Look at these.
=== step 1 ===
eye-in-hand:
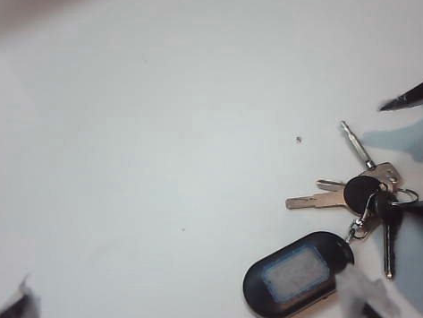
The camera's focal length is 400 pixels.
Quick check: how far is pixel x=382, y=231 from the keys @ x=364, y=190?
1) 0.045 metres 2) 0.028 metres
2
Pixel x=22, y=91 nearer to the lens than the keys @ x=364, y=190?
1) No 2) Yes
1
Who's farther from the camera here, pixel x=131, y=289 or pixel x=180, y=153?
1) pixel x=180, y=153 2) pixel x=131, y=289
1
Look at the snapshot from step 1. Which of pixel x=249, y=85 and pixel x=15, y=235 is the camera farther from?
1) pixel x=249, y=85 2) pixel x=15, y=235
1
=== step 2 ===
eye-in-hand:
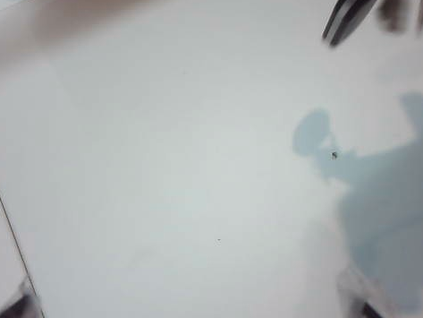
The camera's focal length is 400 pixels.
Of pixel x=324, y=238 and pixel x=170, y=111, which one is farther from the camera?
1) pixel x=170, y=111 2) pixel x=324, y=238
1
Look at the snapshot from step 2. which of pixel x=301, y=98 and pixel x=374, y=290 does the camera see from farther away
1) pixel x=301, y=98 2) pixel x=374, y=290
1
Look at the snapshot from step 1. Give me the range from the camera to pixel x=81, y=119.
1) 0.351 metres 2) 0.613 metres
1
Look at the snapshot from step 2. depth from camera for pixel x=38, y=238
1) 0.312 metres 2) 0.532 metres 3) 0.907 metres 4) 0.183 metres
1
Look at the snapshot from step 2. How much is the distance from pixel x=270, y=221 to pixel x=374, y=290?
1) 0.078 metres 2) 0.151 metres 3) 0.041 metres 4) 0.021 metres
1
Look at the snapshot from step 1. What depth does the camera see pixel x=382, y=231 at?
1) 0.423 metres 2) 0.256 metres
2
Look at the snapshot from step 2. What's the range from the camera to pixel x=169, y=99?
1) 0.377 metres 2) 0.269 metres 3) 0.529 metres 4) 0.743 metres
1
